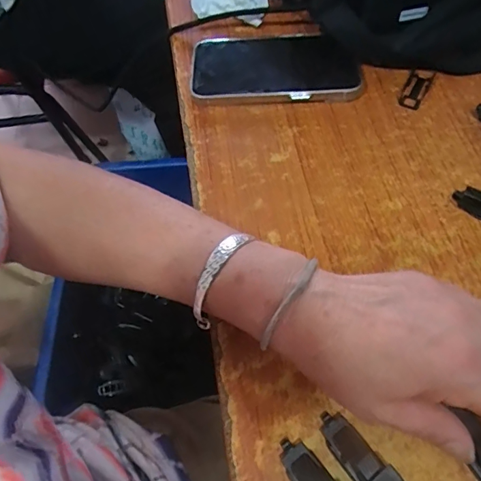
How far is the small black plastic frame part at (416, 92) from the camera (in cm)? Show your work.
Edges: (424, 70), (406, 108)
Physical size parallel to the image plane ≈ 3.6 cm
Apparent size = √((424 - 406)² + (108 - 70)²) = 42 px
Focal length ≈ 440 px
Distance from the camera = focal length × physical size / apparent size = 440 × 3.6 / 42 = 37.7 cm
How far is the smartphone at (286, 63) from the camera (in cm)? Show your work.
Edges: (192, 69), (362, 70)
Physical size parallel to the image plane ≈ 15.2 cm
Apparent size = √((362 - 192)² + (70 - 69)²) = 170 px
Distance from the camera = focal length × physical size / apparent size = 440 × 15.2 / 170 = 39.3 cm
